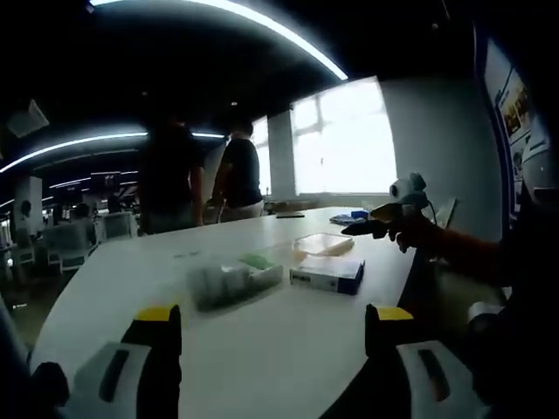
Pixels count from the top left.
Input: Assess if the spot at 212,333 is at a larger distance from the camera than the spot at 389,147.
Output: no
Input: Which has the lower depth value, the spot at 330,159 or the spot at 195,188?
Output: the spot at 195,188
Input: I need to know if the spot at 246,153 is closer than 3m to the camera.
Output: yes
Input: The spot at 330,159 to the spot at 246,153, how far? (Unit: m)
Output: 1.75m
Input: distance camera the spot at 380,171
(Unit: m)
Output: 2.18m
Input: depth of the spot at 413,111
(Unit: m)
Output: 1.59m
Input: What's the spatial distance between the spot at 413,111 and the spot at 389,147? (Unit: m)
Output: 0.66m
